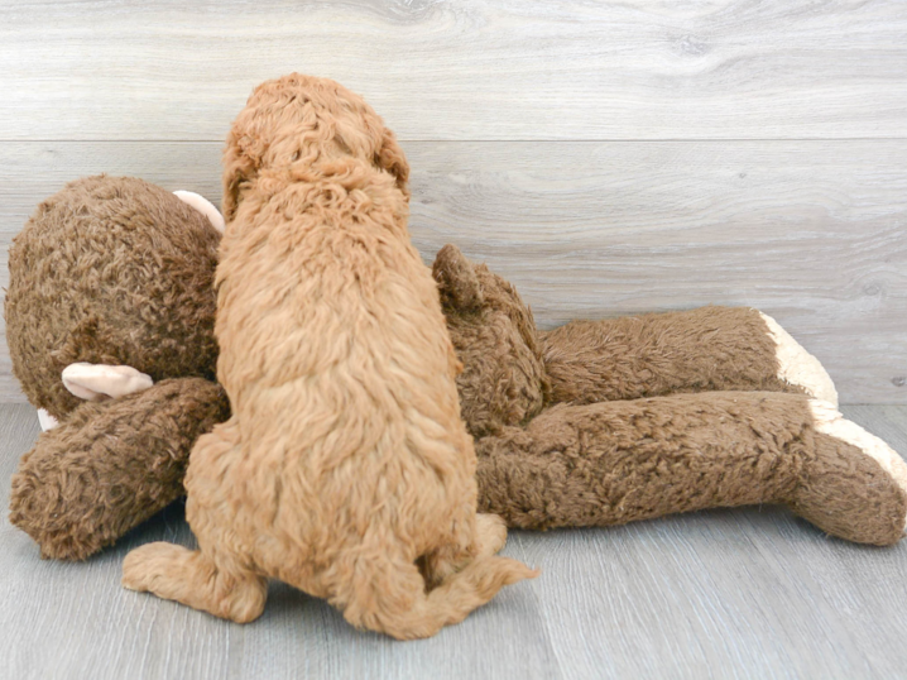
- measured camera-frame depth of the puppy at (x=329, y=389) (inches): 24.4
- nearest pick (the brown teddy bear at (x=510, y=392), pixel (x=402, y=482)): pixel (x=402, y=482)
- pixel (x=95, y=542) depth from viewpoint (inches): 27.9
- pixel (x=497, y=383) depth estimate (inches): 30.1
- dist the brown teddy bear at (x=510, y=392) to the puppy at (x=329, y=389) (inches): 7.6
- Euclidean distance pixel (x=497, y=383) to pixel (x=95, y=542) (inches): 10.7
